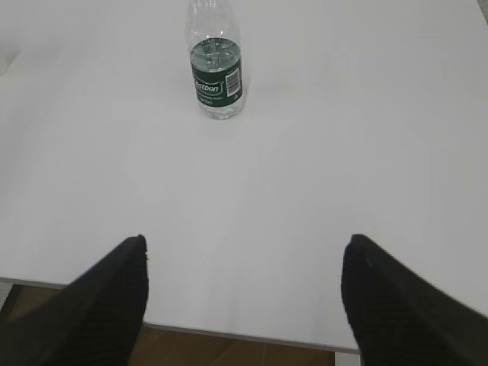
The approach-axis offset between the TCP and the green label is 33.0cm.
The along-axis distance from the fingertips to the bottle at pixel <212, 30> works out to 30.8cm.
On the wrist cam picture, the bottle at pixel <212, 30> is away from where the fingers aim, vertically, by 4.4cm up.
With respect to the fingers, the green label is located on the left.
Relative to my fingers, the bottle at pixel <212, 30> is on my left.
